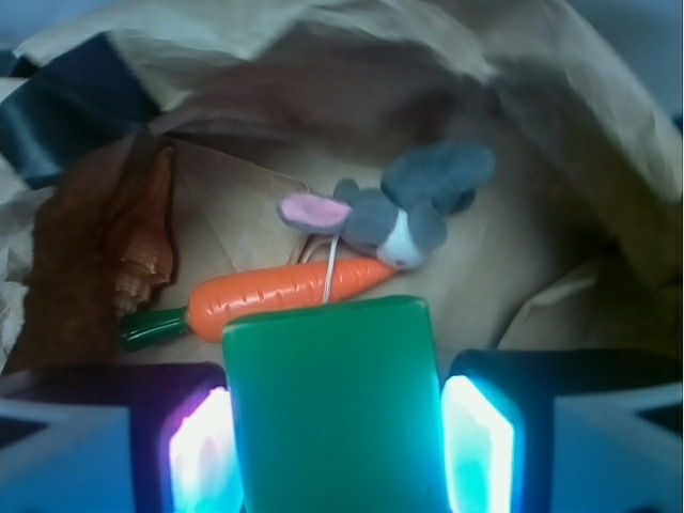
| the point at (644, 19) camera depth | 18 cm. |
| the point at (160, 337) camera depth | 16 cm. |
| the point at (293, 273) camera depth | 16 cm. |
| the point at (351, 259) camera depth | 16 cm. |
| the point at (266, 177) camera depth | 18 cm. |
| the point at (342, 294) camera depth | 16 cm. |
